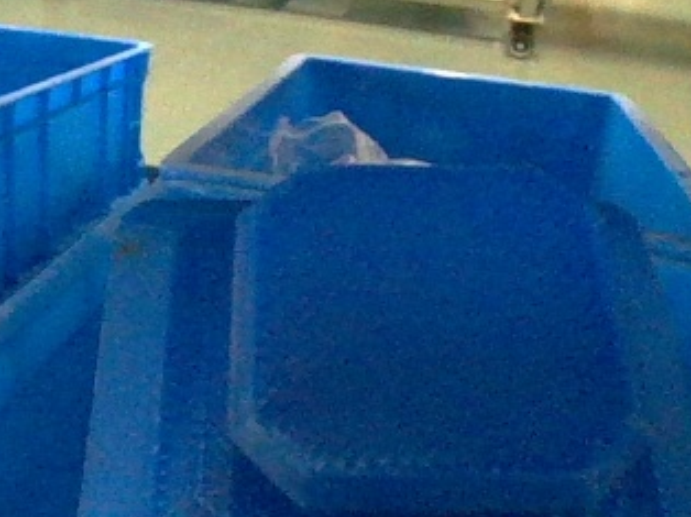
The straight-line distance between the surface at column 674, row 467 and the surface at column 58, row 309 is 34 centimeters.
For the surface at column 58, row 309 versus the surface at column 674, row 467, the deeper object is the surface at column 58, row 309.
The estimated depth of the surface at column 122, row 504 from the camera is 6 centimeters.
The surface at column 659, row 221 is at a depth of 66 centimeters.
